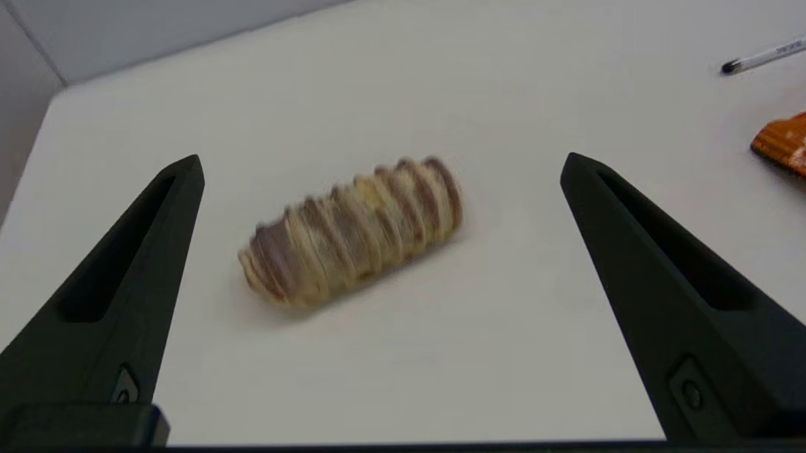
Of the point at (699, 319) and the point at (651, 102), the point at (651, 102) is lower.
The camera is 26.6 cm above the tabletop.
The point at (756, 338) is 19.2 cm above the tabletop.
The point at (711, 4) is 0.0 cm above the tabletop.
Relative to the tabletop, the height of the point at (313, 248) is 4.0 cm.
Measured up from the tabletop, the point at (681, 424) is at 17.4 cm.
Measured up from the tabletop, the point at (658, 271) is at 18.7 cm.
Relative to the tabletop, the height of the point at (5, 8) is 10.1 cm.
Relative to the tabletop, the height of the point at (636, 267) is 18.2 cm.
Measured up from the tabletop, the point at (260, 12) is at 1.8 cm.
